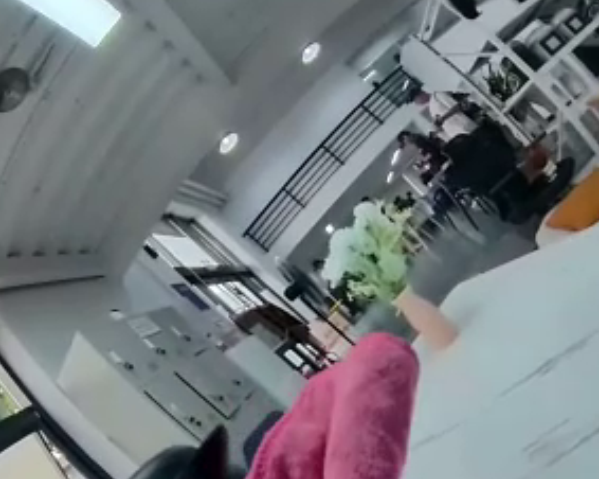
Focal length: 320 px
real distance the spot at (159,98) to the spot at (81,229): 4ft
depth at the spot at (147,162): 9ft
the spot at (159,98) depth from viewpoint: 8ft
greater camera distance (the spot at (157,191), the spot at (303,121)): the spot at (303,121)
the spot at (223,240) observed depth: 17ft
the spot at (297,140) distance from lens: 17ft
the spot at (81,229) z distance from camera: 9ft
the spot at (297,140) to the spot at (223,240) straight line: 6ft
